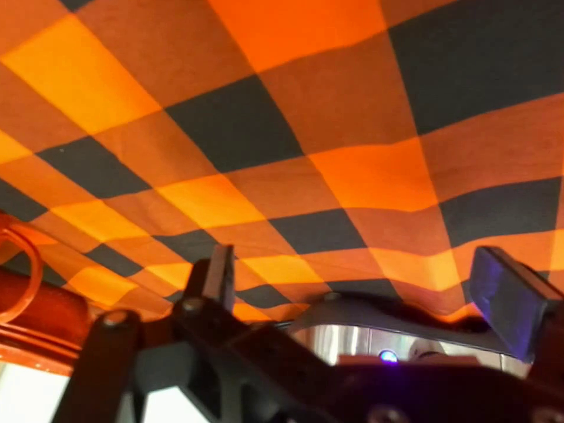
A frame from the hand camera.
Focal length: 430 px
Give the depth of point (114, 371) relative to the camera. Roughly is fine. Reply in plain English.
Measured from the camera, point (114, 371) is 0.09 meters away.
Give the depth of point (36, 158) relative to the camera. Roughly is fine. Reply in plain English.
Measured from the camera, point (36, 158) is 0.19 meters away.
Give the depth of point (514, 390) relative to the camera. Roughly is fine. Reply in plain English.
Measured from the camera, point (514, 390) is 0.09 meters away.
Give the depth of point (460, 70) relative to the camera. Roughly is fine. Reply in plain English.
Measured from the camera, point (460, 70) is 0.12 meters away.
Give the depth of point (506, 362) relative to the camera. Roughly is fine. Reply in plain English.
Measured from the camera, point (506, 362) is 0.26 meters away.
